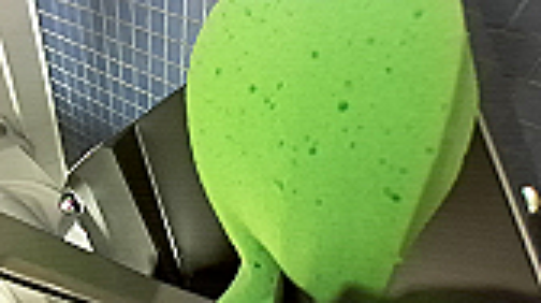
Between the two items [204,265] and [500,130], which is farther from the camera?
[204,265]

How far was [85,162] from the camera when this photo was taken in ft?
1.526

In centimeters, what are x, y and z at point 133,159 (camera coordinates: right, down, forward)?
(-19.7, 0.8, 42.9)

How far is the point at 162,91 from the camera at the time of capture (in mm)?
703

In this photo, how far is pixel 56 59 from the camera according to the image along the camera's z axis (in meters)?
0.876

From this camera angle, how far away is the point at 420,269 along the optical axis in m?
0.206

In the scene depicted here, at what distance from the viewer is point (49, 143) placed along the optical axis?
1.038 m

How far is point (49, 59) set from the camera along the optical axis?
2.938ft

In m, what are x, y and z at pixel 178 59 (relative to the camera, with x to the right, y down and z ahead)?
(-0.191, -0.214, 0.637)

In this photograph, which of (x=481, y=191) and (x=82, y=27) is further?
(x=82, y=27)

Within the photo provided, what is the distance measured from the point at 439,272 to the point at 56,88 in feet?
3.782

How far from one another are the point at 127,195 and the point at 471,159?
1.374ft

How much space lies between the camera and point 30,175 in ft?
2.720

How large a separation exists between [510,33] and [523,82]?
0.221 feet

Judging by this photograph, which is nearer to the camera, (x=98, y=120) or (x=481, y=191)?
(x=481, y=191)

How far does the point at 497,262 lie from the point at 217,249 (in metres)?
0.302

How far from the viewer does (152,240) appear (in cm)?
42.1

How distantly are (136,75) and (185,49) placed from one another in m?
0.192

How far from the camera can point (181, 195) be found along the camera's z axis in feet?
1.326

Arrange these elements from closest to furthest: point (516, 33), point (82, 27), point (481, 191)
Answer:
point (481, 191), point (516, 33), point (82, 27)

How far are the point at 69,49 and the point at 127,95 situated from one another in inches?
9.78

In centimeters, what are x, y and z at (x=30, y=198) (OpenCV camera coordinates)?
(-63.6, 12.1, 76.4)

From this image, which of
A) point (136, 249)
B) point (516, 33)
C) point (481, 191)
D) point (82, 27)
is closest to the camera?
point (481, 191)
